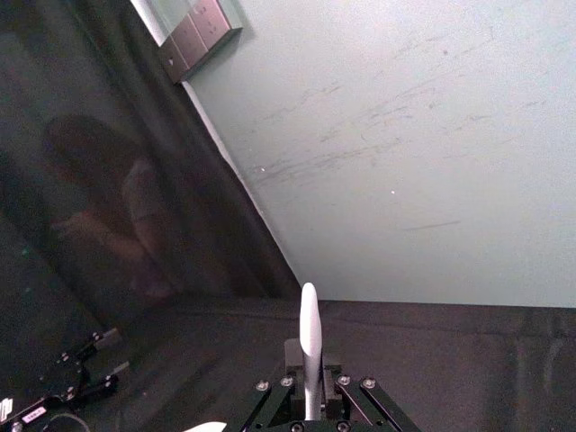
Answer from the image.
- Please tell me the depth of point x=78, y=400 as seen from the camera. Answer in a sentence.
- It's roughly 0.415 meters from the lens.
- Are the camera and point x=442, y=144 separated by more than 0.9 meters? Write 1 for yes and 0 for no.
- 0
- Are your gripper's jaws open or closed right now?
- They are closed around a slim white object.
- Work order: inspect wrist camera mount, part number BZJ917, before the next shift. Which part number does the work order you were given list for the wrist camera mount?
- BZJ917
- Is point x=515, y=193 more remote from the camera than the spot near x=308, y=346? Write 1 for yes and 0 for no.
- 1
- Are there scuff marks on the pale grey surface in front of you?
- Yes, it has several dark scuffs and scratches.
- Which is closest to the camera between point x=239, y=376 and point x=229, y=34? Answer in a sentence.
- Point x=239, y=376 is closer to the camera.
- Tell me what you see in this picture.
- My black gripper holds a slim white object upright in front of a scuffed pale grey surface and dark cloth, with another black mechanical arm at the lower left and a person faintly visible on the dark area at the left.
